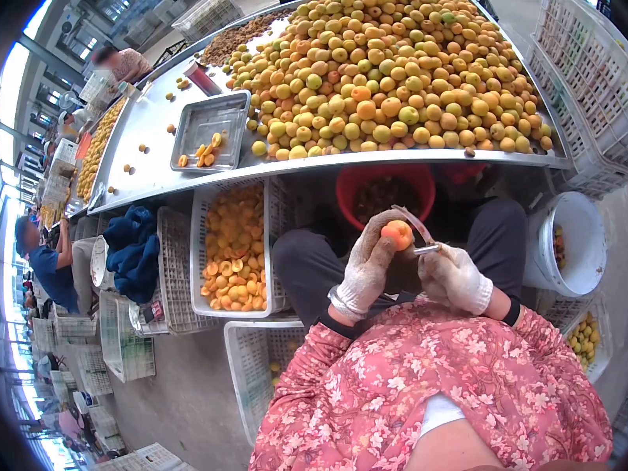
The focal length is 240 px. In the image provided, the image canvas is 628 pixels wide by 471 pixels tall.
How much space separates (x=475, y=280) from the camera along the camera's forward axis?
0.25 meters

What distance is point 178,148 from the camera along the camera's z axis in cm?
74.5

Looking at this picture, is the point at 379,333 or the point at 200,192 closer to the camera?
the point at 379,333

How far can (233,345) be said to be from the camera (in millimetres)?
719

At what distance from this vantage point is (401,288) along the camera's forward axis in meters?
0.45

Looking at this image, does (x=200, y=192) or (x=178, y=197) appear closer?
(x=200, y=192)

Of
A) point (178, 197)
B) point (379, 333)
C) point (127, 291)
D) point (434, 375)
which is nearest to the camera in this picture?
point (434, 375)

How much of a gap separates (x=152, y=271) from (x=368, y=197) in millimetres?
856

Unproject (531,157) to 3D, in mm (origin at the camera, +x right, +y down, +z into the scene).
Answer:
(515, -189, 374)

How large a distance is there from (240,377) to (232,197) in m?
0.69

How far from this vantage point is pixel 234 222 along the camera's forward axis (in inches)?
33.85

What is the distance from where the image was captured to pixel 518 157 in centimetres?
38.5

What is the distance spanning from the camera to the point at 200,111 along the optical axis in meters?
0.72

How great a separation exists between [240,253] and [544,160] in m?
0.95

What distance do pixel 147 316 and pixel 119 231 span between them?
0.35 metres

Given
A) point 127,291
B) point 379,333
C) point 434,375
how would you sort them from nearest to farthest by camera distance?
point 434,375
point 379,333
point 127,291

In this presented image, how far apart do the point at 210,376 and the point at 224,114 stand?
1.25 metres

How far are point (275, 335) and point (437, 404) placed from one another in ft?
2.82

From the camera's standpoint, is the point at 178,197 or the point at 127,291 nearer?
the point at 127,291

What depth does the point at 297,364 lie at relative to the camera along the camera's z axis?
0.33m

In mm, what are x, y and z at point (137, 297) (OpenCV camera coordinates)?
(-724, 249, 761)

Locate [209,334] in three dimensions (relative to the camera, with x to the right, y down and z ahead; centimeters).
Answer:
(-53.8, 49.7, 106.7)

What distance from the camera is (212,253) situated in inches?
34.16
